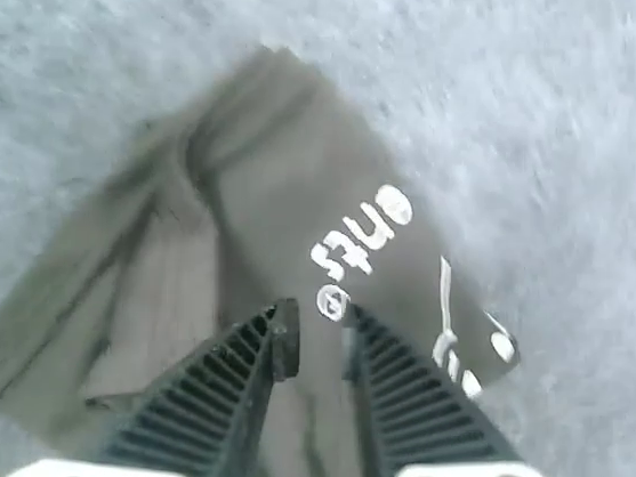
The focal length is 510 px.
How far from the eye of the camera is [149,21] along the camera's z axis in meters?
0.201

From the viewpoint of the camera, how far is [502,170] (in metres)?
0.226

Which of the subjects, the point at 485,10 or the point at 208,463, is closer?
the point at 208,463

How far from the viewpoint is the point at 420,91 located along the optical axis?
0.218 metres

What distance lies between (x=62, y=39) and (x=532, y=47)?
19.3 centimetres

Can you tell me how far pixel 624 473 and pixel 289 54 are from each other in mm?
251

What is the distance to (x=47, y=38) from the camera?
0.645 ft

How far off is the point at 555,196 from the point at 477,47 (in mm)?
75

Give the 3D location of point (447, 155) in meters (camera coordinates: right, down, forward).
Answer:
(0.056, -0.036, 0.222)

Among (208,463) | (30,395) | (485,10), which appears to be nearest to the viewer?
(208,463)

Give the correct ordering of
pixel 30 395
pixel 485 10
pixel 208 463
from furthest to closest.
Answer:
pixel 485 10
pixel 30 395
pixel 208 463

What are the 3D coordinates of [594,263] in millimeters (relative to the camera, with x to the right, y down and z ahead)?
(128, 11, 236)

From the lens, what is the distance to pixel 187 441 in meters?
0.086

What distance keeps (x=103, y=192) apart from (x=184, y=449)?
0.457ft

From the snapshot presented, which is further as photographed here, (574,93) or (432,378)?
(574,93)

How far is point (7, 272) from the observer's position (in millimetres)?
203

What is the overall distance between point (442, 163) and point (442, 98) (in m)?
0.028

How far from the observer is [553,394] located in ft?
0.784

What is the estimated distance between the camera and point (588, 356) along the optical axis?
24.0cm

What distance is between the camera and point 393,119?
0.217 meters

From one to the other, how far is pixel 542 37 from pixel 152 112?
170 mm

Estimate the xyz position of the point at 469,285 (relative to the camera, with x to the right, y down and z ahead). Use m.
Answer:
(0.068, 0.021, 0.229)

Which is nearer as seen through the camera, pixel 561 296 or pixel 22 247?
pixel 22 247
